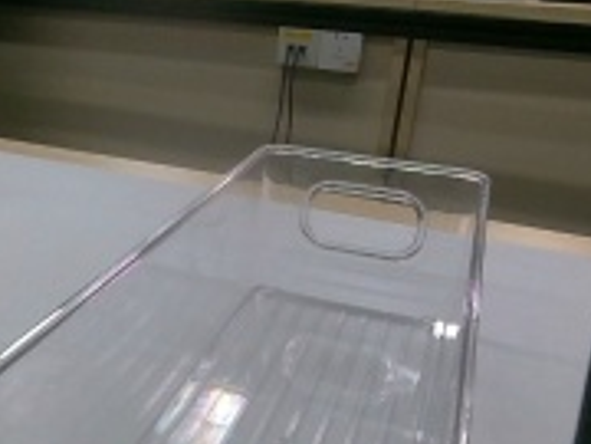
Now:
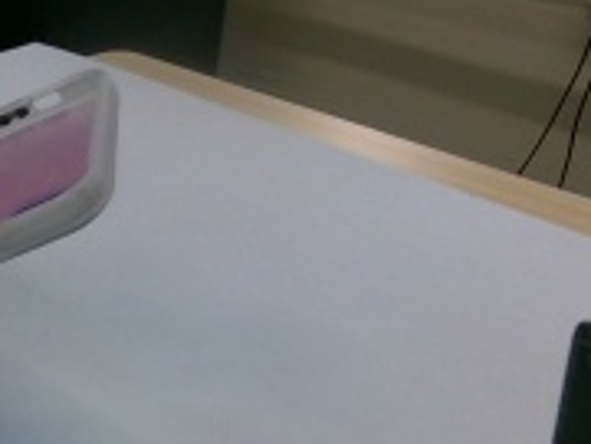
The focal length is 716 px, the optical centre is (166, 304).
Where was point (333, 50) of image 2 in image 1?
[82, 123]
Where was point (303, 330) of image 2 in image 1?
out of view
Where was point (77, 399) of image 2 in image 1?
out of view
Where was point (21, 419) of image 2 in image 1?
out of view
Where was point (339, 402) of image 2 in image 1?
out of view
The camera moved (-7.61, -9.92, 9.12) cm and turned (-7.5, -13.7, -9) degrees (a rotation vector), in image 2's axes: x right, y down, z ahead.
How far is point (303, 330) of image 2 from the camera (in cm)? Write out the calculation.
Match in image 1: out of view, so can't triangulate
Depth ≈ 30.4 cm
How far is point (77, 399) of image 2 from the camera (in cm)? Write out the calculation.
Match in image 1: out of view, so can't triangulate
Depth ≈ 26.5 cm
